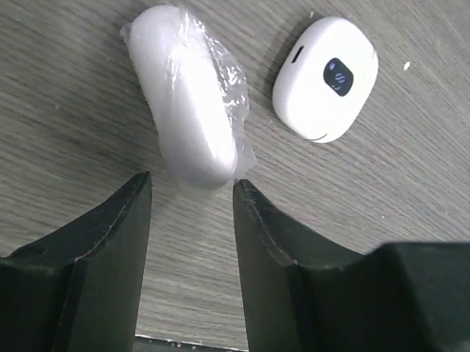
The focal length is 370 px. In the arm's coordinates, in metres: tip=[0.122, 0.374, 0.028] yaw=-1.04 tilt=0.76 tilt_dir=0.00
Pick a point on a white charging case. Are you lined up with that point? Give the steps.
White charging case: pixel (326, 78)
Spot straight below the gripper: (177, 179)
Error right in the image: about 0.058 m
Error up in the image: about 0.044 m
Image right, in the arm's axes = (cos(yaw), sin(yaw)) = (cos(-1.04), sin(-1.04)) = (0.506, -0.862)
Image up, in the arm's axes = (-sin(yaw), cos(yaw)) = (0.862, 0.506)
Move = error right * image right + error up * image up = 0.058 * (0.506, -0.862) + 0.044 * (0.862, 0.506) = (0.067, -0.028) m
New position = tip + move = (0.122, 0.374) + (0.067, -0.028) = (0.189, 0.346) m
Length of the move = sqrt(0.067^2 + (-0.028)^2) = 0.073 m
Lined up (within 0.02 m)? 0.073 >= 0.02, so no
